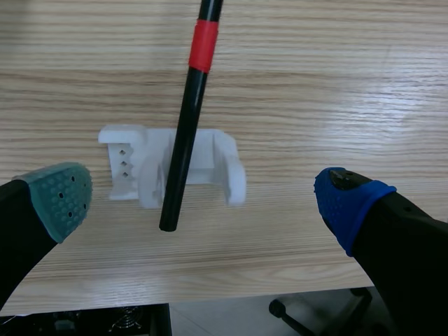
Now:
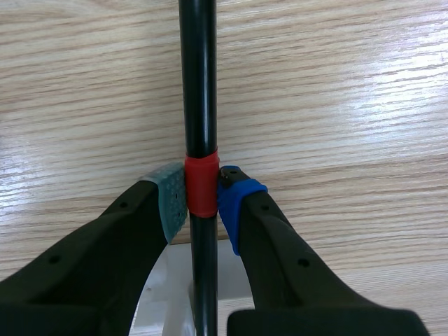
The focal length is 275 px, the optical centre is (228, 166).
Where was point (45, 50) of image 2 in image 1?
out of view
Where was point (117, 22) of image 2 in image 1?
out of view
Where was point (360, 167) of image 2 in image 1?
[304, 73]
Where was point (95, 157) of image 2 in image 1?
[99, 29]
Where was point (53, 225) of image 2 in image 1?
[47, 93]
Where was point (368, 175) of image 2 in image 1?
[309, 82]
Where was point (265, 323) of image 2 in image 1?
on the gripper
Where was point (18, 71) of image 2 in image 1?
out of view
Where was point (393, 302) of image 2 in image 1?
hidden
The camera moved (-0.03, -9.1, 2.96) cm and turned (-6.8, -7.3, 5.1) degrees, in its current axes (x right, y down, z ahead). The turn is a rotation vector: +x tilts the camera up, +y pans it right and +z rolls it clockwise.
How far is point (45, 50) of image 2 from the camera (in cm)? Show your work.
Match in image 1: out of view, so can't triangulate
Estimated depth ≈ 10.8 cm
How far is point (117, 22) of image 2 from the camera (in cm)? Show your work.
Match in image 1: out of view, so can't triangulate
Estimated depth ≈ 10.4 cm
